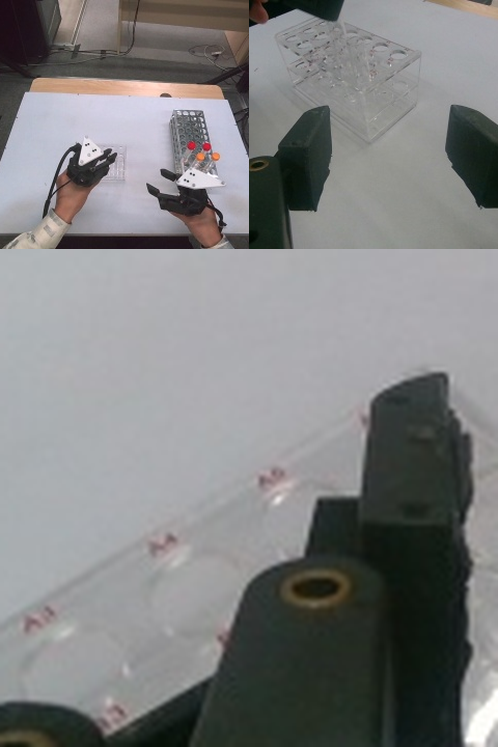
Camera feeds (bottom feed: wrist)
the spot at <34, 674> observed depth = 15.8 centimetres
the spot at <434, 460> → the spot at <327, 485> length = 8.7 centimetres
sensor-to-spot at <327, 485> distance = 17.5 centimetres
